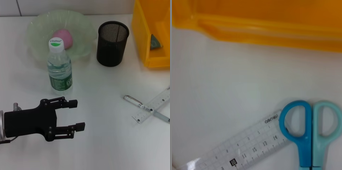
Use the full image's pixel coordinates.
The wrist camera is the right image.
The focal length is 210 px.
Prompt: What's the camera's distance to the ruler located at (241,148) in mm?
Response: 183

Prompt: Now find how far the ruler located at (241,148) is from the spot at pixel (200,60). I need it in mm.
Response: 83

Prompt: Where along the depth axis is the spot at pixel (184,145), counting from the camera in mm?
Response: 185

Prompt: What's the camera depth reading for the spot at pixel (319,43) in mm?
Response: 146

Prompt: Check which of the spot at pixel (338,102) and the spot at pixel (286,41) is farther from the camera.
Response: spot at pixel (338,102)

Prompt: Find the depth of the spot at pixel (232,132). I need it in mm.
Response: 183

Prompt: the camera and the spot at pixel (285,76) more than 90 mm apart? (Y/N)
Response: Y

